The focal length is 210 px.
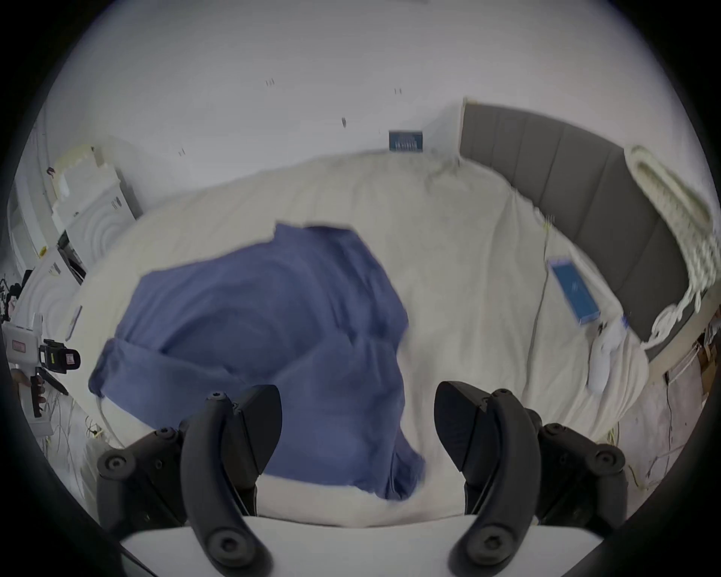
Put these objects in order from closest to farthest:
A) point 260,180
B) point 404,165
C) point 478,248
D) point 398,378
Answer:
point 398,378 < point 478,248 < point 404,165 < point 260,180

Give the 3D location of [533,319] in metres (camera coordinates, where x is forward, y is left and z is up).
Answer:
(0.261, -0.268, -0.047)

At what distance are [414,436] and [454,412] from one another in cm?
14.9

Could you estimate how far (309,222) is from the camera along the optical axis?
460 millimetres

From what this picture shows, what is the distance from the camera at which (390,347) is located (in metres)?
0.250

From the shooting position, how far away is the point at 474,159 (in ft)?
2.371

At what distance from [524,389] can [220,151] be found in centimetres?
148.2

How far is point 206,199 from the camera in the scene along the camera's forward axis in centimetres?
73.0

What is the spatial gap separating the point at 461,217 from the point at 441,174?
0.296 m

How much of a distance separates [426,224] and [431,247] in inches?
3.19

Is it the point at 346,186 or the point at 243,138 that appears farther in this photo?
the point at 243,138

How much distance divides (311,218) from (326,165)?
47.3 centimetres

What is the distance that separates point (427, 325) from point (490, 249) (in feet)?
0.727

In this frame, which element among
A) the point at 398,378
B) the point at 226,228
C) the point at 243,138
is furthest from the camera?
the point at 243,138

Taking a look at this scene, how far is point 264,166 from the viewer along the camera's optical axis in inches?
38.01

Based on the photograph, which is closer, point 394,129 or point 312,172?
point 312,172

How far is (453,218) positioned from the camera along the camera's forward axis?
43.8cm

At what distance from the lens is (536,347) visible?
0.230 metres

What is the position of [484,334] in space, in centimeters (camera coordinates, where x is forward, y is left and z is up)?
(25.6, -16.8, -6.1)

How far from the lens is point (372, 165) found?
2.422ft

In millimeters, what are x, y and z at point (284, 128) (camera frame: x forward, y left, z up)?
(832, 388, 811)

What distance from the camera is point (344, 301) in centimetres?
29.2

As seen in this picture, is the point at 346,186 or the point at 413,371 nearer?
the point at 413,371
